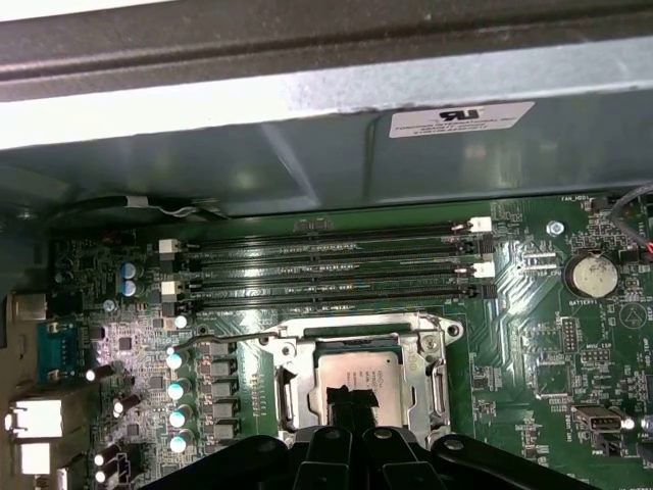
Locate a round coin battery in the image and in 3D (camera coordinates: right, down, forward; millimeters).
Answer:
(592, 274), at (124, 11, 187)

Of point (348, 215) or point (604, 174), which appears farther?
point (348, 215)

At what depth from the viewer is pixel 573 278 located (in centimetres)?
18.8

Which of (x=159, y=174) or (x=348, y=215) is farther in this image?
(x=348, y=215)

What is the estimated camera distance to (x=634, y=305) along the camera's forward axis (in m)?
0.190

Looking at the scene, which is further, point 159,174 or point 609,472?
point 609,472

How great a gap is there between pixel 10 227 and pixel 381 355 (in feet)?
0.548

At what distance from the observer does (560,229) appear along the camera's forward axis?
0.194 metres

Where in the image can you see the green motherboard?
(531, 348)

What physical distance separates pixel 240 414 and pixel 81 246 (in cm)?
12.4

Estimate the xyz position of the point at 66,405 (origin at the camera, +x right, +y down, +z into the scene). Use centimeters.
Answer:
(-12.2, 7.3, 18.8)

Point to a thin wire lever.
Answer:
(230,335)

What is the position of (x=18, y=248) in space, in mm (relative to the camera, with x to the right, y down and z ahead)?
(-128, -1, 165)

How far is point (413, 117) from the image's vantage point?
9.1cm

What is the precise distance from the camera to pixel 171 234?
0.211 metres

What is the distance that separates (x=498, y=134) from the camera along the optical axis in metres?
0.105

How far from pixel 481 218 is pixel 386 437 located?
0.365ft

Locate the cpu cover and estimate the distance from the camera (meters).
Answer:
[434, 383], 0.191 meters

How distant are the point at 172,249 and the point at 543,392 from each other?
19.2 centimetres

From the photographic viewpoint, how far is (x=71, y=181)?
0.456 feet

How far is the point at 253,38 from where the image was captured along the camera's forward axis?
0.055 m
